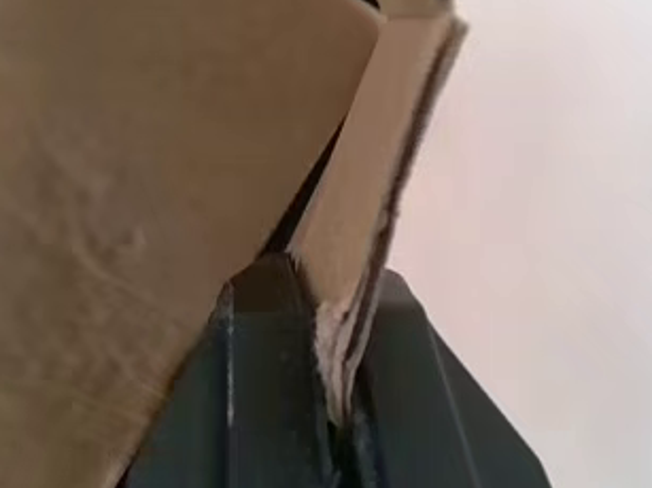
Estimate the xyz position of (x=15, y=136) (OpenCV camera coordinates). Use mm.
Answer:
(-39, -13, 102)

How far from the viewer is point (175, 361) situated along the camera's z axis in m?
0.103

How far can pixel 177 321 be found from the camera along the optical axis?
4.04 inches

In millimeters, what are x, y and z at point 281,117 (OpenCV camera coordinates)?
(-5, -15, 100)

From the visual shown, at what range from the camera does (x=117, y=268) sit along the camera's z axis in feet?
0.336

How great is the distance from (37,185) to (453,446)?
63 millimetres

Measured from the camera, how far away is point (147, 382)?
0.104 m

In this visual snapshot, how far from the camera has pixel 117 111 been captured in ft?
0.332

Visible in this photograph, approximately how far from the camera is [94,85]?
0.331 feet

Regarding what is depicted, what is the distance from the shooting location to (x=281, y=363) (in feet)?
0.222

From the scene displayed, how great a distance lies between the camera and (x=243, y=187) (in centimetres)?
10.1

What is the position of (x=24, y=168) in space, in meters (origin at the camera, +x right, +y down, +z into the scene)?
(-0.038, -0.009, 0.102)

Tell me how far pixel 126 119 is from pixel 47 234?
17mm

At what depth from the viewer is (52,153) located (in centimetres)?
10.2
